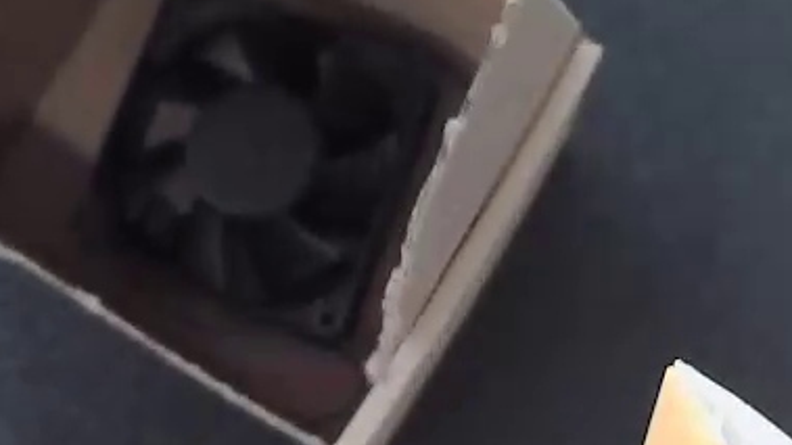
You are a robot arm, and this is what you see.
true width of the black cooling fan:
9.4 centimetres
